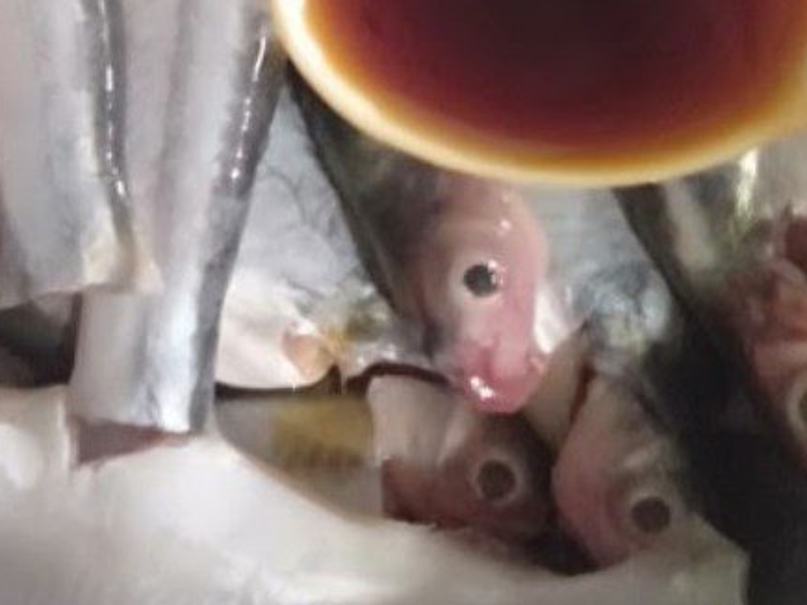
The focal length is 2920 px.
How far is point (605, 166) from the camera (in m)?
0.353
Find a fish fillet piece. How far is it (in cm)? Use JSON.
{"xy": [134, 566], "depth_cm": 36.5}
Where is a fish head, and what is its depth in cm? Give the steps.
Location: (485, 297)
Edges: (479, 182), (490, 411)
Apparent size = √((490 − 479)² + (411 − 182)²) = 229 px
Physical size ≈ 2.9 cm
Depth = focal length × physical size ÷ apparent size = 2920 × 2.9 ÷ 229 = 37.0 cm
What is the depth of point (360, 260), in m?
0.386
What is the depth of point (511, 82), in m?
0.366
